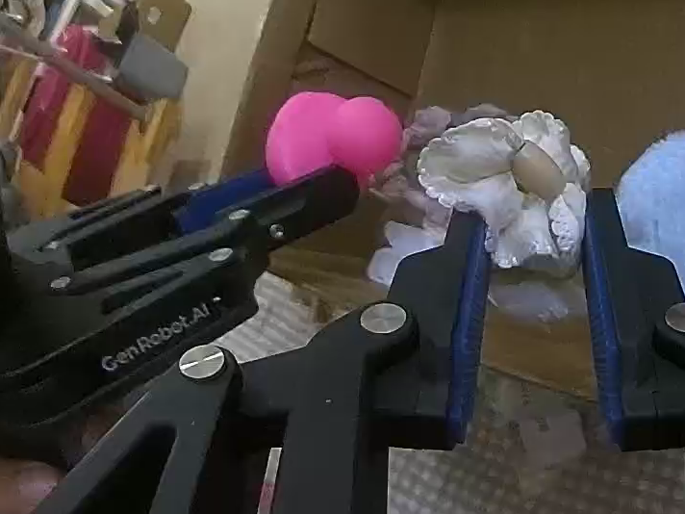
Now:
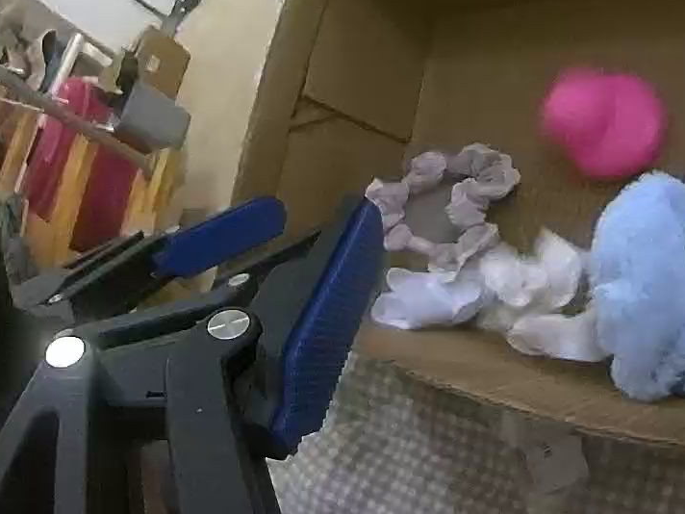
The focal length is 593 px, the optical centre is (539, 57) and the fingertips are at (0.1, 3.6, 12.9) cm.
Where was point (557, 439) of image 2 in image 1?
[553, 412]
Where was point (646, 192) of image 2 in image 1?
[673, 152]
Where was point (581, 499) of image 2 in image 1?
[576, 476]
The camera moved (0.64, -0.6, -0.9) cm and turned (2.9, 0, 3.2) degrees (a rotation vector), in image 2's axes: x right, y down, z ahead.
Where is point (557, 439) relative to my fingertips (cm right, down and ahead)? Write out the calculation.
In image 1: (553, 412)
Lens distortion: too large to triangulate
Depth ≈ 20.7 cm
Right of the camera ≈ 0.7 cm
Down from the camera ≈ 15.7 cm
From the fingertips = (right, down, depth) - fingertips = (0.7, 15.7, 20.7) - (0.1, 3.6, 12.9) = (0.6, 12.1, 7.8) cm
Between the fingers? no
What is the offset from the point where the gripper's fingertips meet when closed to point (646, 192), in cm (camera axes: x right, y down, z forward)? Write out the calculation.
In image 1: (673, 152)
Lens distortion: small
With the camera's turn undone = (673, 152) rotated by (-2.9, 0, -3.2) degrees = (680, 175)
Disparity in x = 680 - 646 = 34 px
Pixels from centre = 680 - 539 = 141 px
Depth = (focal length * move right - pixels from centre * move ahead) / disparity = (593 * 0.64 - 141 * (-0.9)) / 34 = (379.52 - (-126.9)) / 34 = 506.42 / 34 = 14.9 cm
Right of the camera = (x - centre x) * depth / focal length = (646 - 539) * 14.9 / 593 = 2.7 cm
Down from the camera = (y - centre y) * depth / focal length = (192 - 57) * 14.9 / 593 = 3.4 cm
From the fingertips = (right, down, depth) - fingertips = (2.7, 3.4, 14.9) - (0.1, 3.6, 12.9) = (2.6, -0.2, 2.0) cm
Between the fingers? no
